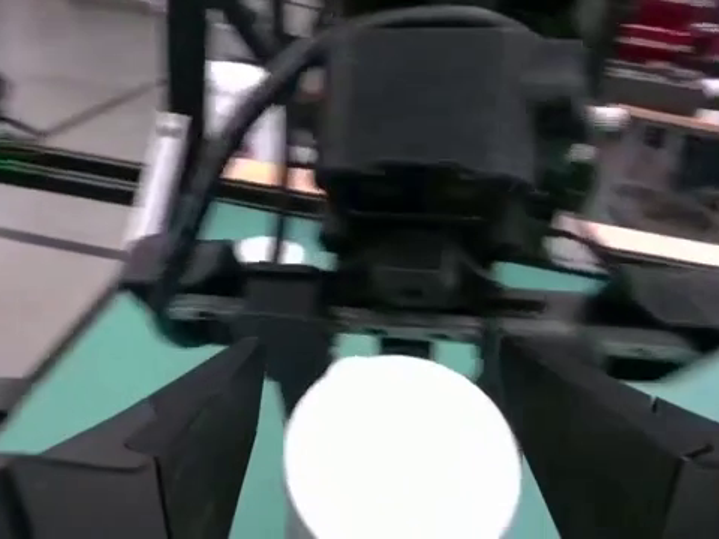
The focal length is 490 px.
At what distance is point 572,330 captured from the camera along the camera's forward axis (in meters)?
0.13

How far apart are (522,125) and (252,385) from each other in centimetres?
7.7

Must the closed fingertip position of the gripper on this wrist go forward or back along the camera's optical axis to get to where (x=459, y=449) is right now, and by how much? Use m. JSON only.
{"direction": "back", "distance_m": 0.031}

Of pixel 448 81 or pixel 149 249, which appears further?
pixel 149 249

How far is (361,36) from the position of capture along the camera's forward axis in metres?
0.11

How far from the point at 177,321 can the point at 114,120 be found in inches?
127.02

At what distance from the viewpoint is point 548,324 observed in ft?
0.44

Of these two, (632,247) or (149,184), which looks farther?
(632,247)

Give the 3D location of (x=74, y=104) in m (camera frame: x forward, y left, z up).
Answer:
(2.911, 1.782, 1.032)

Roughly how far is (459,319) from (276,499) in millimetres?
175

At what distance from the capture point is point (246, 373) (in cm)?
8.9

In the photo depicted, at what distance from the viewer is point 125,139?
2685 mm

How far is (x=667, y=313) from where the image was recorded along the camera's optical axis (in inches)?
4.98

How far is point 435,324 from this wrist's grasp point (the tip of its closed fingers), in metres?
0.04

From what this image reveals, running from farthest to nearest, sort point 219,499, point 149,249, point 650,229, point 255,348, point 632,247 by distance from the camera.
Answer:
point 650,229, point 632,247, point 149,249, point 255,348, point 219,499

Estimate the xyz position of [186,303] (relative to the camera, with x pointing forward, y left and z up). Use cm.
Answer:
(15.0, 5.5, -1.1)

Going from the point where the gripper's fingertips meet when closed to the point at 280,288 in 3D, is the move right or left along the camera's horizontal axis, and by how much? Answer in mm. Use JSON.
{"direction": "left", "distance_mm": 28}

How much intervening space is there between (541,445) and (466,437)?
0.062ft

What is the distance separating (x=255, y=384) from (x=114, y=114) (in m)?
3.41

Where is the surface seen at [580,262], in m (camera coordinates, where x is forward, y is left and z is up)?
(0.525, -0.233, 0.007)

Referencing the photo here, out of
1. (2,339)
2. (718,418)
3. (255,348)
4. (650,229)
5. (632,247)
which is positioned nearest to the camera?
(255,348)

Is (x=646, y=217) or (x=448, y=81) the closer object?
(x=448, y=81)

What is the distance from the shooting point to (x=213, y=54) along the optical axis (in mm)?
427

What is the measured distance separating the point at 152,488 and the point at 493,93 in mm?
94

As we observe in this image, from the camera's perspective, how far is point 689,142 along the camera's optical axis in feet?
9.52

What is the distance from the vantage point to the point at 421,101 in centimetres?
10.5

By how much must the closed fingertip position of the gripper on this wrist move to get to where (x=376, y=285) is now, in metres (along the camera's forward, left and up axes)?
(0.035, 0.000, 0.014)
